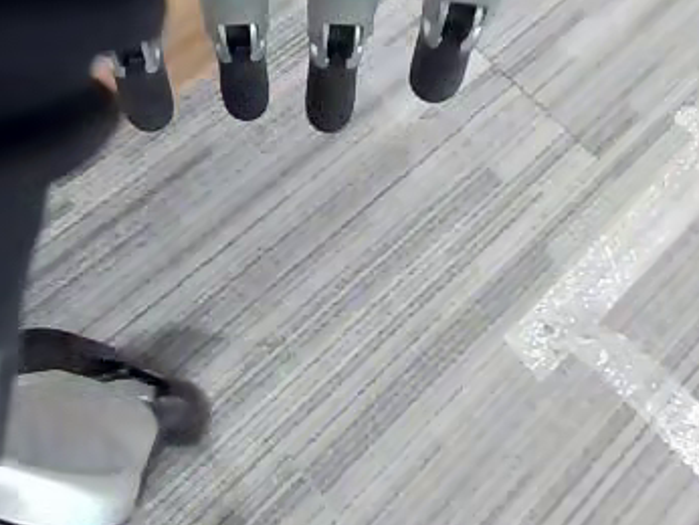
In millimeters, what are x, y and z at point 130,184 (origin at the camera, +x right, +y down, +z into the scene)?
(-219, -77, 608)

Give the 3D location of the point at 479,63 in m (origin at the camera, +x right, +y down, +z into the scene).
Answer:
(0.146, -0.227, 0.737)

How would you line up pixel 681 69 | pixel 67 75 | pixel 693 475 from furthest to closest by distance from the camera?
pixel 681 69 > pixel 693 475 > pixel 67 75

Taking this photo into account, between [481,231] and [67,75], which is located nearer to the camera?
[67,75]

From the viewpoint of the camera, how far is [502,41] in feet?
2.46

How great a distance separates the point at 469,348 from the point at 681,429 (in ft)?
0.72

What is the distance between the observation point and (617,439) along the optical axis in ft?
2.22

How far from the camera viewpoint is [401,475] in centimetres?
61.7

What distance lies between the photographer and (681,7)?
2.698 feet

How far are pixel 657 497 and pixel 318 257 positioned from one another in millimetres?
387

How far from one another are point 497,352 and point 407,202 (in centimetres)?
17.1

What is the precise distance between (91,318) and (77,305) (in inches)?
0.70

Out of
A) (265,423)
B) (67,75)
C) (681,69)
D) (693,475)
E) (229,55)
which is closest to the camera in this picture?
(67,75)

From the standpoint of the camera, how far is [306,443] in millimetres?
601

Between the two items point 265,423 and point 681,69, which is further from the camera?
point 681,69

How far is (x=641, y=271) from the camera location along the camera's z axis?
726mm

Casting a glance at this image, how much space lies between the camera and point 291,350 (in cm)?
61.6

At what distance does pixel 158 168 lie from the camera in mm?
619

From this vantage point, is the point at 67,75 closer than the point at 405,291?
Yes

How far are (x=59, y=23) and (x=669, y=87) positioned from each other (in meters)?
0.86

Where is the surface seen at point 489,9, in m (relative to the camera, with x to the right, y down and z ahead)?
(0.032, -0.059, 0.151)

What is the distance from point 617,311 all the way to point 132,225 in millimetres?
499

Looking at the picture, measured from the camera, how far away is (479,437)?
0.64 metres
